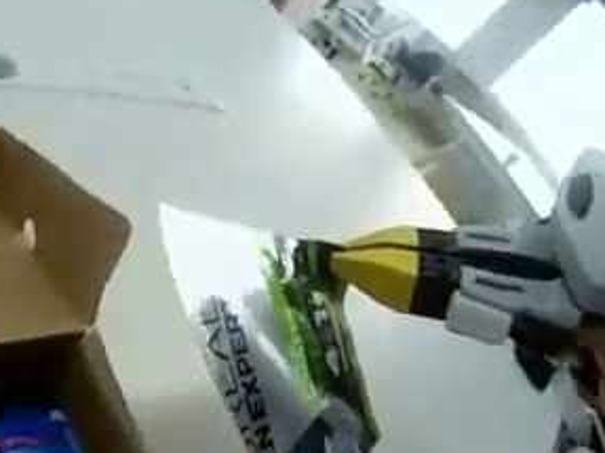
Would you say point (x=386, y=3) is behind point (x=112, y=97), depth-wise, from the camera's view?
Yep

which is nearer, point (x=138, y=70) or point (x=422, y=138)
Point (x=138, y=70)

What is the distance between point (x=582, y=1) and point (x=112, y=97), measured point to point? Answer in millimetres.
Approximately 5435 mm

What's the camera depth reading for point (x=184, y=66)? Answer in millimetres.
Approximately 499 mm

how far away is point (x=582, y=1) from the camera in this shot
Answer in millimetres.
Approximately 3834 mm

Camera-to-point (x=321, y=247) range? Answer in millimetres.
Approximately 235 mm

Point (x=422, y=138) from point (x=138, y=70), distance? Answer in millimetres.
Approximately 4127 mm

